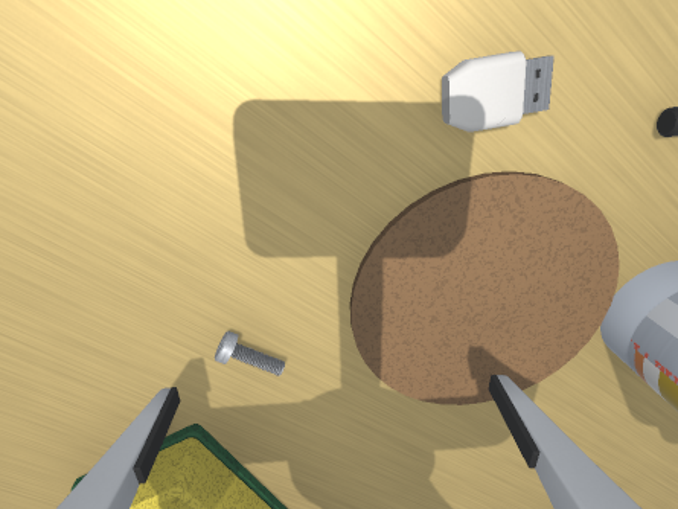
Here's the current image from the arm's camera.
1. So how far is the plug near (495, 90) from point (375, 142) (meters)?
0.036 metres
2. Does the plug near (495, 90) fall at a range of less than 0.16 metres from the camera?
yes
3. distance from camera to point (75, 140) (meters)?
0.111 metres
